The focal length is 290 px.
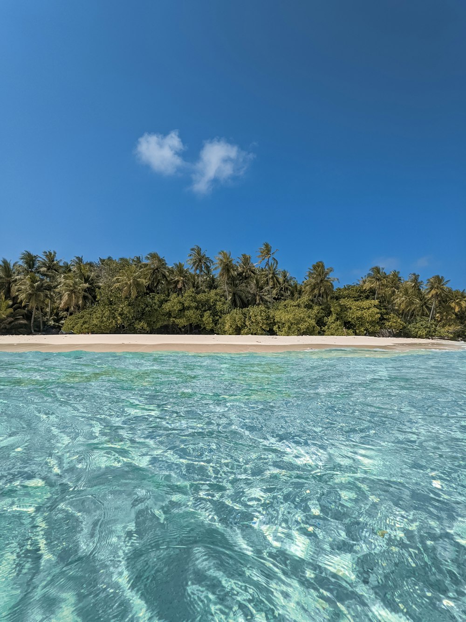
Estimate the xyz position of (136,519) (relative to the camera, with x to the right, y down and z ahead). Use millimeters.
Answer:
(-954, 2061, 2867)

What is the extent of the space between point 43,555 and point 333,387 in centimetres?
737

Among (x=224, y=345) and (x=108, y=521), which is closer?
(x=108, y=521)

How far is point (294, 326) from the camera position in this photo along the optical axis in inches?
1287

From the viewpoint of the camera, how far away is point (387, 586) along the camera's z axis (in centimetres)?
215

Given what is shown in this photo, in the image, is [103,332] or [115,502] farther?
[103,332]

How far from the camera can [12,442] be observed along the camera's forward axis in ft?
14.8

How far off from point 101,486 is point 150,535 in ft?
3.50

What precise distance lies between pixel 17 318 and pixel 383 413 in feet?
133

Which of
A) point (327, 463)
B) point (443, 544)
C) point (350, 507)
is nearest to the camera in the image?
point (443, 544)

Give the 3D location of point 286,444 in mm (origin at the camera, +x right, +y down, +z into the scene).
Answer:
(843, 2088, 4531)

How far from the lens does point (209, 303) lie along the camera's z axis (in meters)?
37.1

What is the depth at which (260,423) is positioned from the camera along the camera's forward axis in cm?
534

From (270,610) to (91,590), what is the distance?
128cm

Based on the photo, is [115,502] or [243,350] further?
[243,350]

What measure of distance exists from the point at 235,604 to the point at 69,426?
4.32m

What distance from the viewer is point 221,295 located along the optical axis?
39.2m

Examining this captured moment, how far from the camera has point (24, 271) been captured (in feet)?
126

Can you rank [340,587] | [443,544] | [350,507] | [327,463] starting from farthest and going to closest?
[327,463], [350,507], [443,544], [340,587]

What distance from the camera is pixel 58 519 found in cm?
282

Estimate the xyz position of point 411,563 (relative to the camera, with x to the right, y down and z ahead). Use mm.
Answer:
(1452, 2053, 2355)

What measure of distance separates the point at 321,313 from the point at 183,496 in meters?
34.4

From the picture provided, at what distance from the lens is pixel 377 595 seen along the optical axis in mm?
2080
